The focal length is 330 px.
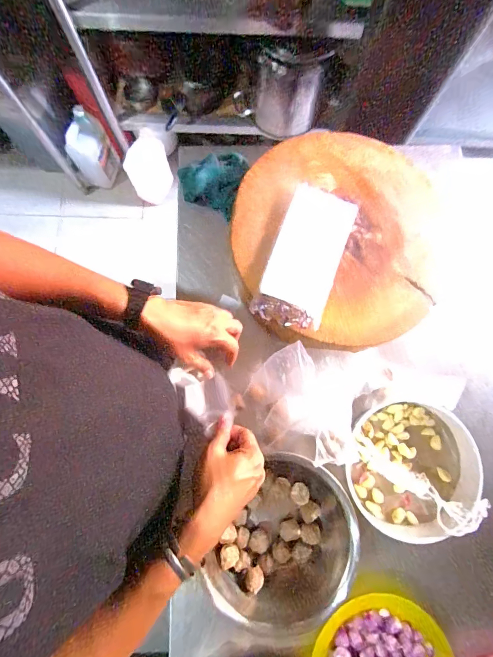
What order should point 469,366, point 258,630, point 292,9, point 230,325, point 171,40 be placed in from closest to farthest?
point 230,325
point 258,630
point 469,366
point 292,9
point 171,40

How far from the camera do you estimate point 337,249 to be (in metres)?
0.565

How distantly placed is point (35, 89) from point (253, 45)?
0.824 meters

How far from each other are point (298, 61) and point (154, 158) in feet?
2.247

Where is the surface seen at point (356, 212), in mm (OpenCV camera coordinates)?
(191, -202, 580)

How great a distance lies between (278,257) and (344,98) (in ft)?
3.277

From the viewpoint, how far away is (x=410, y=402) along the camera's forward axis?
0.575 meters

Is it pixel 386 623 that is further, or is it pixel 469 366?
pixel 469 366

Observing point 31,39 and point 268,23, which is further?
point 31,39

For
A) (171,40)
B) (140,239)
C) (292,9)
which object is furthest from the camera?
(140,239)

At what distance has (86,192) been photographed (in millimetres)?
1513

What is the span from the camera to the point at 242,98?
1203mm

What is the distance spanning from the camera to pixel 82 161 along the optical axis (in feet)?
4.673

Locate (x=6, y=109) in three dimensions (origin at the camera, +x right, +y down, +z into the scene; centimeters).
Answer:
(-90.2, -82.2, 125.1)

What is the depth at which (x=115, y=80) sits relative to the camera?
1.164 metres

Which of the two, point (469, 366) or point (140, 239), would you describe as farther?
point (140, 239)

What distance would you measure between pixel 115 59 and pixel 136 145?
317 millimetres

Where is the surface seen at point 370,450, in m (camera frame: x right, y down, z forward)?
(0.206, 0.203, 0.554)

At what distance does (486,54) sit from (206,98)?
0.894 metres

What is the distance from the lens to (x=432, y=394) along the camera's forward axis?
1.895 ft

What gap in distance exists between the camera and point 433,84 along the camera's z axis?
3.652 ft

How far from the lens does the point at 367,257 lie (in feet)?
1.872

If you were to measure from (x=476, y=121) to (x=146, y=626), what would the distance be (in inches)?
64.91
